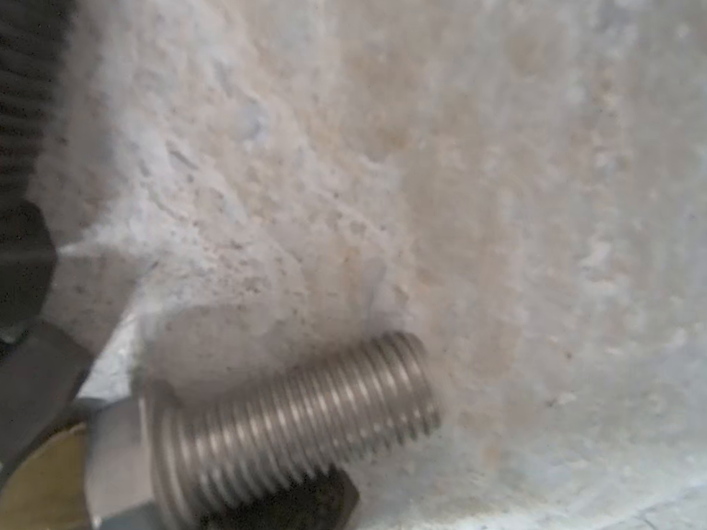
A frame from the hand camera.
Query: From where this photo was taken, how far away is the spot at <227, 346>? Tell me briefly.
Result: About 7.7 cm.
Query: If I'm looking through this camera, how far away is the spot at <578, 40>? Answer in a sentence.
Result: Its depth is about 6.7 cm.
Query: distance between the spot at <300, 354> and the spot at <578, 40>? Tell me briefly.
Result: Straight line: 5.7 cm.
Query: i need the depth for the silver screw at <298, 430>
Tell me briefly.
Result: Roughly 7.0 cm from the viewpoint.
